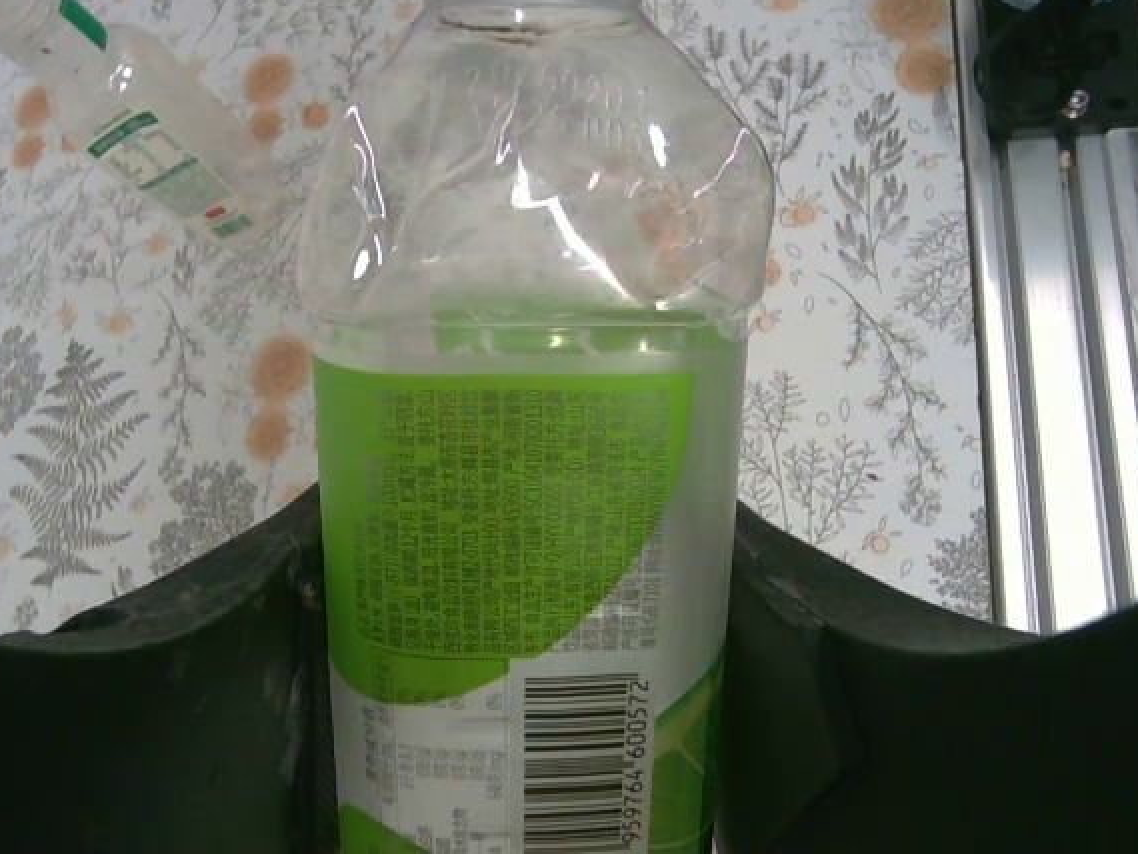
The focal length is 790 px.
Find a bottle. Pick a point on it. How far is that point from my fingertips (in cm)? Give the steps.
Where the fingertips would meet: at (525, 474), depth: about 14.9 cm
Bottle: at (133, 109), depth: about 38.9 cm
Ahead = object depth - fingertip depth = 38.9 - 14.9 = 24.0 cm
Right of the fingertips: about -19.4 cm
Down from the fingertips: about -15.2 cm
Distance = sqrt(ahead^2 + right^2 + down^2) = sqrt(24.0^2 + (-19.4)^2 + (-15.2)^2) = 34.4 cm
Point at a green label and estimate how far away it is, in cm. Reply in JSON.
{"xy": [71, 5], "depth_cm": 35.2}
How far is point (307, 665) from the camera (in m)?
0.096
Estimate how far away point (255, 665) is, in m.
0.079
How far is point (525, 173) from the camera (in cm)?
8.3
